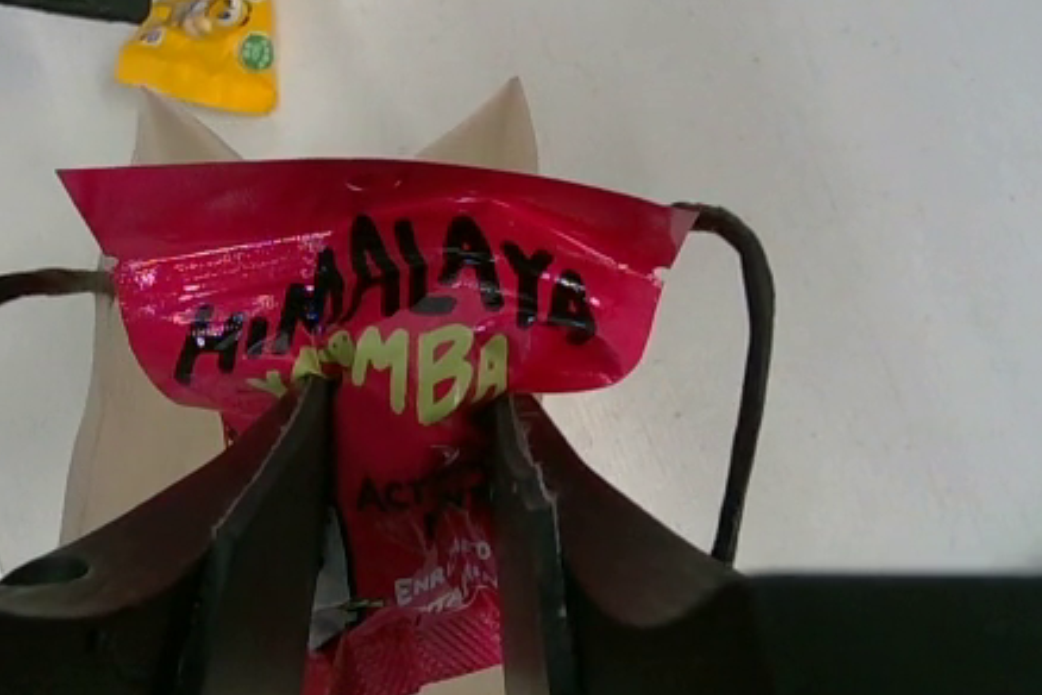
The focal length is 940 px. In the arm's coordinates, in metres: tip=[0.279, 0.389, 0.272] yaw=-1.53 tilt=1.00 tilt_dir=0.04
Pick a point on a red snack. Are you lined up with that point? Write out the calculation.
Red snack: at (438, 289)
Going straight down, the gripper lands at: (413, 401)
Gap right in the picture ≈ 0.004 m
Gap up in the picture ≈ 0.016 m
Picture right, in the arm's axes = (cos(yaw), sin(yaw)) = (cos(-1.53), sin(-1.53)) = (0.041, -0.999)
Picture up, in the arm's axes = (-sin(yaw), cos(yaw)) = (0.999, 0.041)
Move = gap right * picture right + gap up * picture up = 0.004 * (0.041, -0.999) + 0.016 * (0.999, 0.041) = (0.016, -0.003) m
Target = tip + move = (0.279, 0.389) + (0.016, -0.003) = (0.295, 0.386) m
Distance to move = sqrt(0.016^2 + (-0.003)^2) = 0.016 m
Lined up (within 0.02 m)? 0.016 < 0.02, so yes
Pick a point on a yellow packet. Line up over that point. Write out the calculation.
Yellow packet: at (201, 51)
Going straight down, the gripper lands at: (413, 401)
Gap right in the picture ≈ -0.098 m
Gap up in the picture ≈ 0.143 m
Picture right, in the arm's axes = (cos(yaw), sin(yaw)) = (cos(-1.53), sin(-1.53)) = (0.041, -0.999)
Picture up, in the arm's axes = (-sin(yaw), cos(yaw)) = (0.999, 0.041)
Move = gap right * picture right + gap up * picture up = -0.098 * (0.041, -0.999) + 0.143 * (0.999, 0.041) = (0.139, 0.104) m
Target = tip + move = (0.279, 0.389) + (0.139, 0.104) = (0.418, 0.493) m
Distance to move = sqrt(0.139^2 + 0.104^2) = 0.174 m
Lined up before moving (within 0.02 m)? 0.174 >= 0.02, so no
